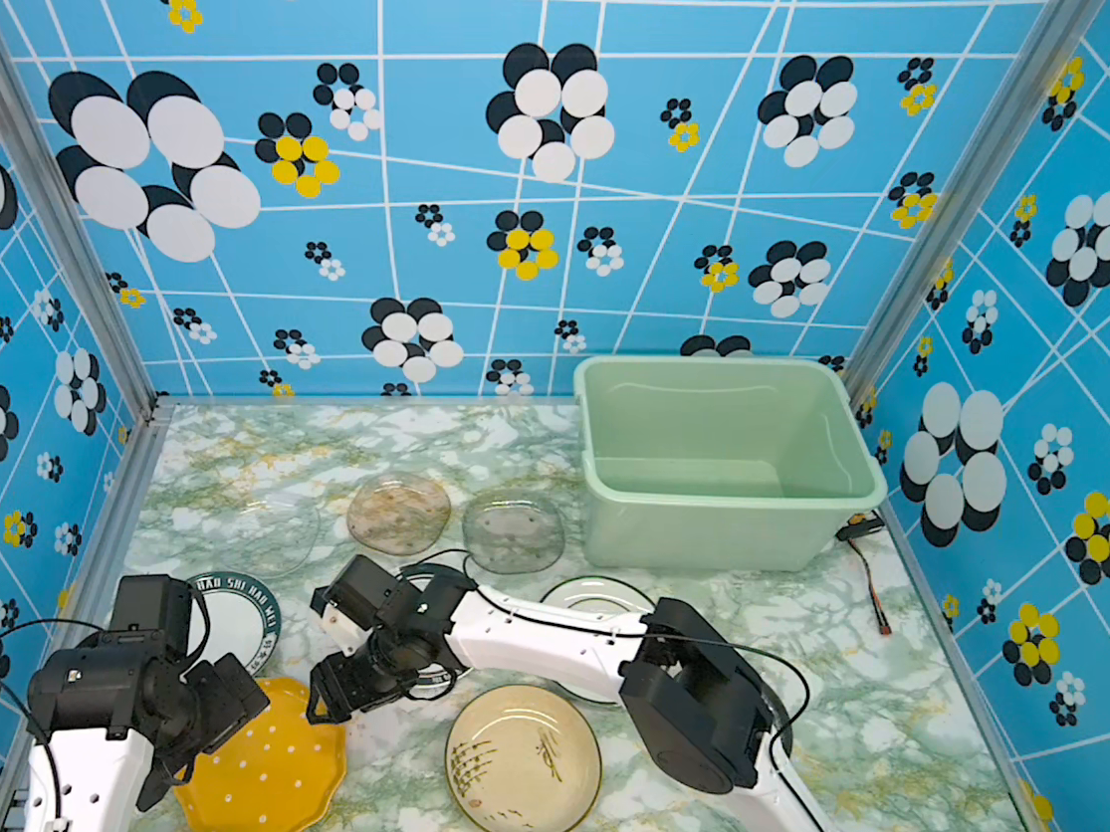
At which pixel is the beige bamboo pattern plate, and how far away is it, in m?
(524, 762), 0.855 m
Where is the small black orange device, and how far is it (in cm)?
(858, 525), 105.4 cm
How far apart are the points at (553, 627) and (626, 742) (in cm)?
36.3
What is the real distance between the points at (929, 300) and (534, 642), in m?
0.86
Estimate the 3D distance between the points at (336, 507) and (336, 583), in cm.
37.3
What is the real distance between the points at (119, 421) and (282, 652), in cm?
52.7
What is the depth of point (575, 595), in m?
0.99
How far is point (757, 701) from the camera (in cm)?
57.5
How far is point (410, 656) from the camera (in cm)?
68.5
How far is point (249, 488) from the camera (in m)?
1.12
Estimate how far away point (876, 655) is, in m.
0.94
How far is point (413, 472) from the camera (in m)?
1.14
